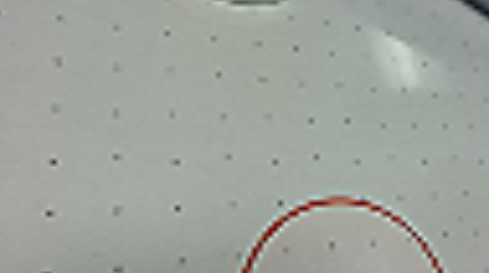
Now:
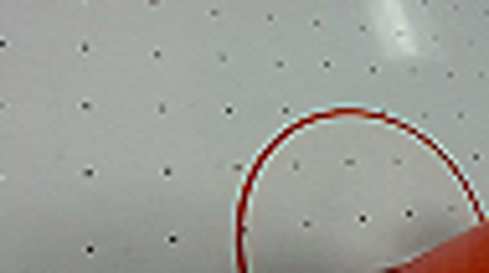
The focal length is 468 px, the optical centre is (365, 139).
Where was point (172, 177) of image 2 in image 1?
[186, 265]
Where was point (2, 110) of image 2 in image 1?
[52, 217]
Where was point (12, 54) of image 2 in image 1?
[61, 168]
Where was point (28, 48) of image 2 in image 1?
[73, 163]
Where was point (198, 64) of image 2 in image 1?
[207, 166]
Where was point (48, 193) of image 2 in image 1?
out of view
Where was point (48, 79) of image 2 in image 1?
[88, 188]
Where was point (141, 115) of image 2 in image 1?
[160, 215]
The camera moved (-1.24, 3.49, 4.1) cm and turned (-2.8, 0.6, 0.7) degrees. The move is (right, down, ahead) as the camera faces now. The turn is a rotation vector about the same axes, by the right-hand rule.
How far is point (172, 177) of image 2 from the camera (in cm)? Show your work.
Match in image 1: (186, 265)
Lens distortion: small
Corrected for the turn = (186, 265) rotated by (2.8, -0.6, -0.7) degrees = (184, 243)
Parallax in y = 243 − 177 = 66 px
Pixels from centre = 243 − 139 = 104 px
Depth = (focal length × move down − pixels from centre × move ahead) ÷ parallax = (468 × 3.49 − 104 × 4.1) ÷ 66 = (1633.32 − 426.4) ÷ 66 = 1206.92 ÷ 66 = 18.3 cm
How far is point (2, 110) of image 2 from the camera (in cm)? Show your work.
Match in image 1: (52, 217)
Lens distortion: small
Corrected for the turn = (52, 217) rotated by (2.8, -0.6, -0.7) degrees = (48, 198)
Parallax in y = 198 − 110 = 88 px
Pixels from centre = 198 − 139 = 59 px
Depth = (focal length × move down − pixels from centre × move ahead) ÷ parallax = (468 × 3.49 − 59 × 4.1) ÷ 88 = (1633.32 − 241.9) ÷ 88 = 1391.42 ÷ 88 = 15.8 cm
